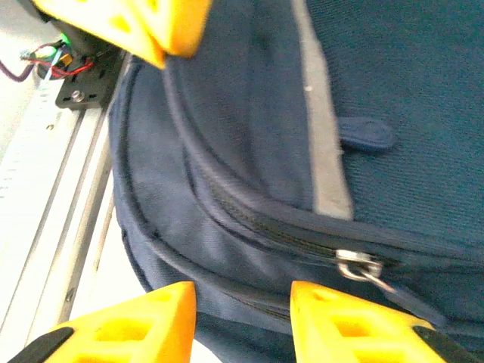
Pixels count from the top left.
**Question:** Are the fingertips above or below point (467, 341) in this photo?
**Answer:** above

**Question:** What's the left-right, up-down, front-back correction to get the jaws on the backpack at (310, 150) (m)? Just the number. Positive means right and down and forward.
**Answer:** [0.020, -0.042, 0.017]

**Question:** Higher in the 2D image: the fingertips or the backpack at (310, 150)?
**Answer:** the backpack at (310, 150)

